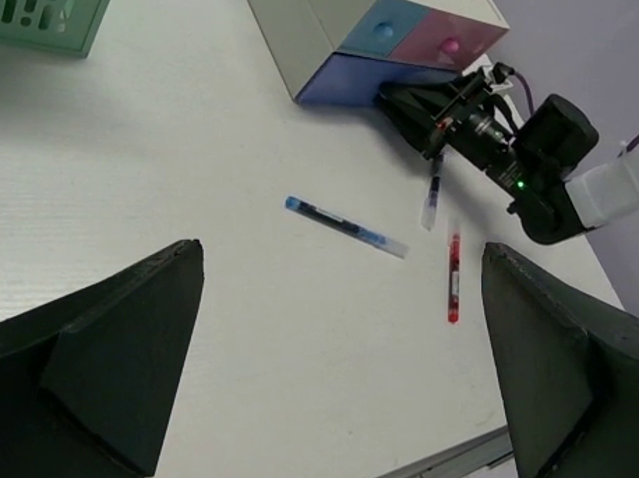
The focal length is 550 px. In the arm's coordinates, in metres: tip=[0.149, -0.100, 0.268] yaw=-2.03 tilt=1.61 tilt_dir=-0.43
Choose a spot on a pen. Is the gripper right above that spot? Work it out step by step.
Pen: pixel (296, 205)
Spot straight below the gripper: (69, 469)
Error right in the picture ≈ 0.117 m
Error up in the picture ≈ 0.246 m
Picture right, in the arm's axes = (cos(yaw), sin(yaw)) = (cos(-2.03), sin(-2.03)) = (-0.443, -0.896)
Picture up, in the arm's axes = (-sin(yaw), cos(yaw)) = (0.896, -0.443)
Move = error right * picture right + error up * picture up = 0.117 * (-0.443, -0.896) + 0.246 * (0.896, -0.443) = (0.169, -0.214) m
Target = tip + move = (0.149, -0.100) + (0.169, -0.214) = (0.318, -0.314) m
Distance to move = sqrt(0.169^2 + (-0.214)^2) = 0.273 m
Lined up (within 0.02 m)? 0.273 >= 0.02, so no
